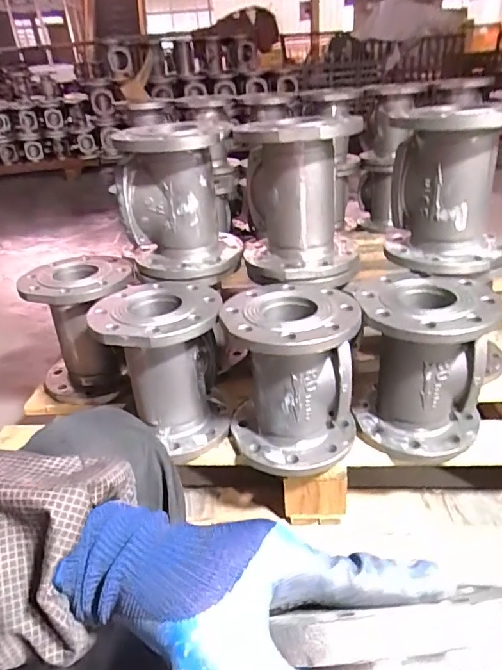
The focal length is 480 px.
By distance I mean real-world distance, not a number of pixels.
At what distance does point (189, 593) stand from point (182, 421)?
0.542 meters

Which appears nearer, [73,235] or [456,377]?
[456,377]

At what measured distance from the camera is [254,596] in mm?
216

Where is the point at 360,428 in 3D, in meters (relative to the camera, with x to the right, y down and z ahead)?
(0.174, 0.147, 0.760)

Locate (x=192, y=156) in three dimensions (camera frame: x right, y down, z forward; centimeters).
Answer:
(-8.8, -26.9, 72.4)

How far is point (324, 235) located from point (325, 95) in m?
0.782

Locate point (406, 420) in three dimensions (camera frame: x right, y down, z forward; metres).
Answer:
(0.234, 0.129, 0.723)

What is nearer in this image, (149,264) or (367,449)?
(367,449)

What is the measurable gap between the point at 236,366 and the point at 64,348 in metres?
0.323

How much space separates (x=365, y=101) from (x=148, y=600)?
1471mm

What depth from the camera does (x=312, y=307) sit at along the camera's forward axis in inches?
27.04

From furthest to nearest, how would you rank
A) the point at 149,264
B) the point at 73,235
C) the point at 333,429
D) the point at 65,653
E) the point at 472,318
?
the point at 73,235
the point at 149,264
the point at 333,429
the point at 472,318
the point at 65,653

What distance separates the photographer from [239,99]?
1387mm

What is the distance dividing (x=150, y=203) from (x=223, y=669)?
2.282 feet

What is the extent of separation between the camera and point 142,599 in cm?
21.8

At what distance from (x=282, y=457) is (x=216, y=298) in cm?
25.8

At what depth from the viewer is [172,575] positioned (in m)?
0.224

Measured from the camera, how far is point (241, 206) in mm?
1750

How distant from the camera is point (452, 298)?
26.09 inches

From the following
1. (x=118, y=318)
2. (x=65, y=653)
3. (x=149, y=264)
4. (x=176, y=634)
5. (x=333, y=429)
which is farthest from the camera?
(x=149, y=264)

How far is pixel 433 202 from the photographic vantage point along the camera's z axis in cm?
72.3

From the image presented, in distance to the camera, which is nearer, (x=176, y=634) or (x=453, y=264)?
(x=176, y=634)

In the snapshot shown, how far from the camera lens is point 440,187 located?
0.709 meters
